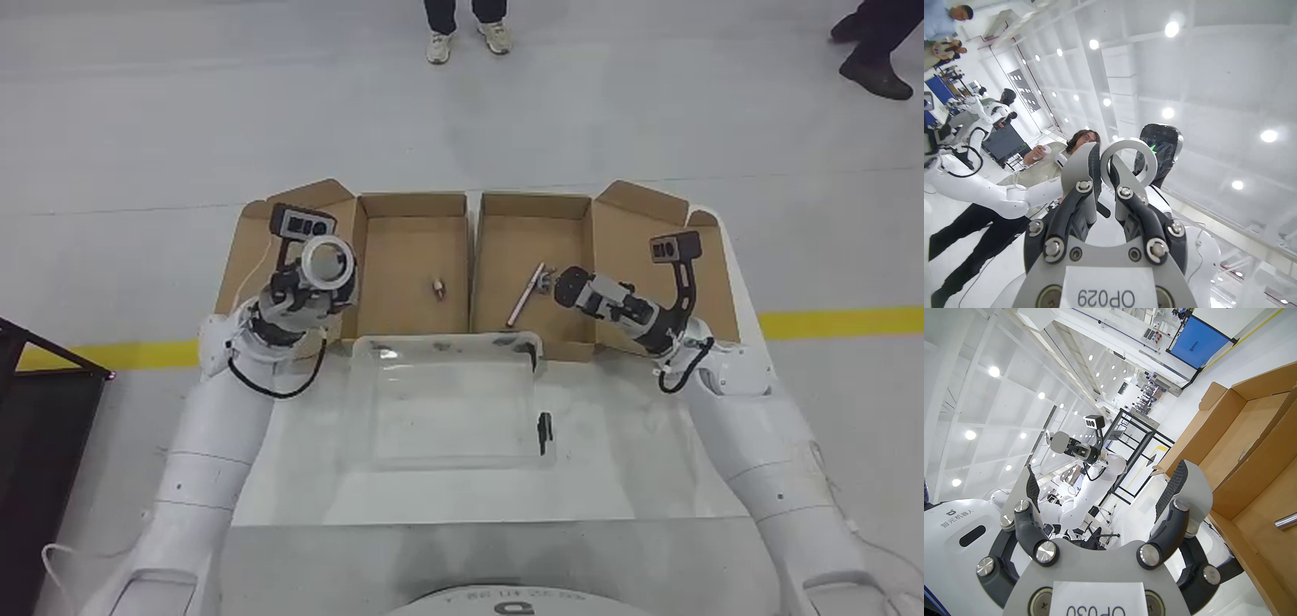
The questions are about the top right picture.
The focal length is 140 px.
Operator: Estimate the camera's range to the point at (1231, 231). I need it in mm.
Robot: about 3094 mm
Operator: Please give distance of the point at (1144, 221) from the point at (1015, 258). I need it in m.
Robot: about 2.836 m
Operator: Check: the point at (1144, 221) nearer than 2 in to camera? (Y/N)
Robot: N
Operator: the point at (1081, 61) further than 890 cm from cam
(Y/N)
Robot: N
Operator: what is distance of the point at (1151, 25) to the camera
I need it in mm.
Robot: about 2095 mm
